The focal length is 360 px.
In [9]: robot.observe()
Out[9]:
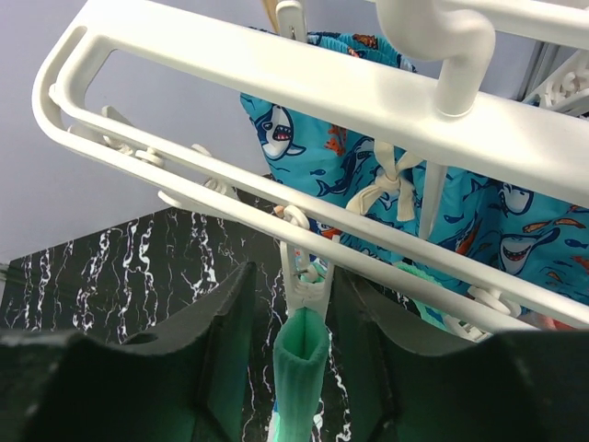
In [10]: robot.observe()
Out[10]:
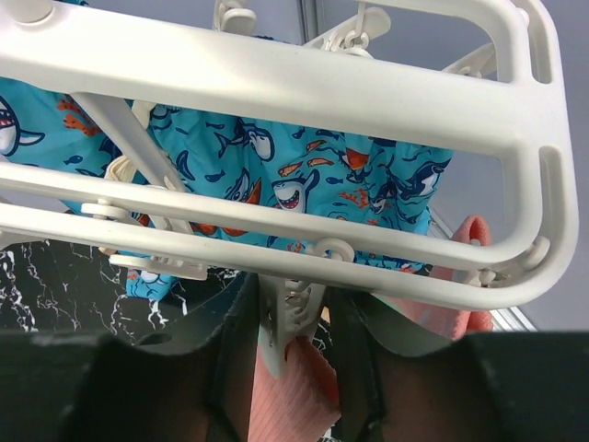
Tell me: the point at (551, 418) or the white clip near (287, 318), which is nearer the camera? The point at (551, 418)
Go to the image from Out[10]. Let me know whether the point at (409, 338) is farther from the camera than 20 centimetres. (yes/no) No
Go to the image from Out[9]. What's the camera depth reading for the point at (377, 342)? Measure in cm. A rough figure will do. 7 centimetres
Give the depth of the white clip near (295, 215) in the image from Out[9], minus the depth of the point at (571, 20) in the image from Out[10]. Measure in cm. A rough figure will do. -13 centimetres
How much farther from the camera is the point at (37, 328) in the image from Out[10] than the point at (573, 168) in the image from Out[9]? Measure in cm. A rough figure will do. 46 centimetres
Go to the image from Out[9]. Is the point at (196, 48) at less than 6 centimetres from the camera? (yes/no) No
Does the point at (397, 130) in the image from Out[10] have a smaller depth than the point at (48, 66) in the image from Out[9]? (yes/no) Yes
